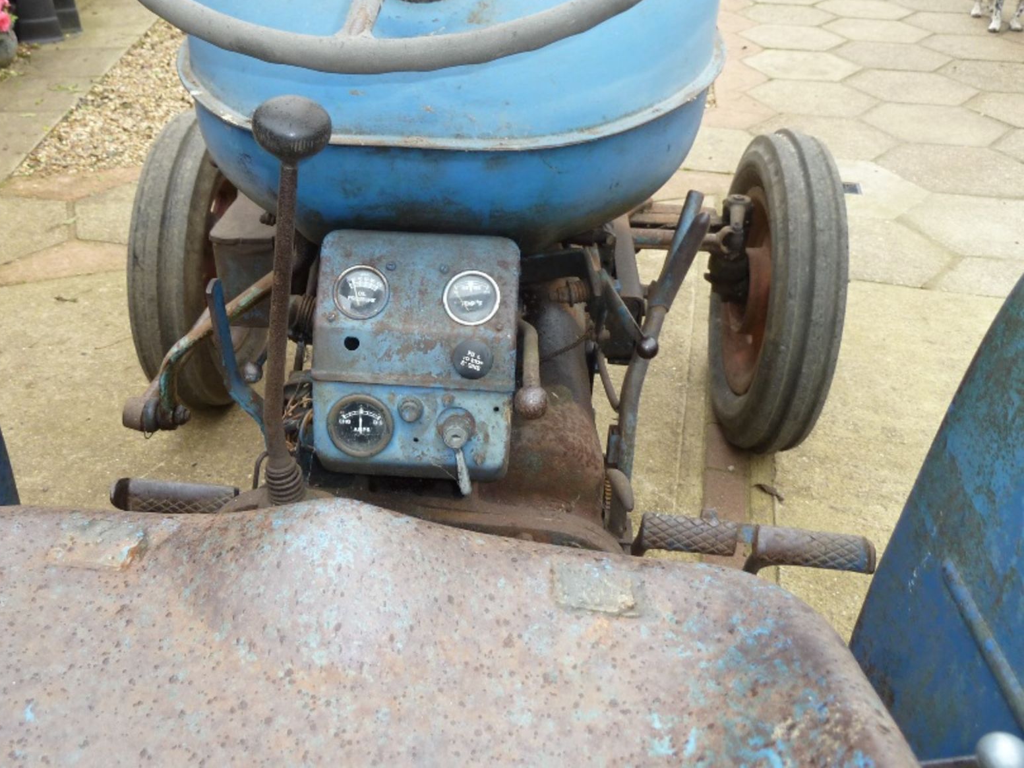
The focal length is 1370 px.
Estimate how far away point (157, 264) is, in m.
2.859
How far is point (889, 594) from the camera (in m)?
2.094
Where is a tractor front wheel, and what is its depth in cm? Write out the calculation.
Location: (780, 295)
Edges: (762, 451), (798, 133)
Span in the image = √((798 − 762)² + (451 − 133)²) = 320 px
True span ≈ 66.4 cm
Depth = focal length × true span ÷ span in the image = 1370 × 66.4 ÷ 320 = 284.3 cm
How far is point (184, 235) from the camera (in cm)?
286.9
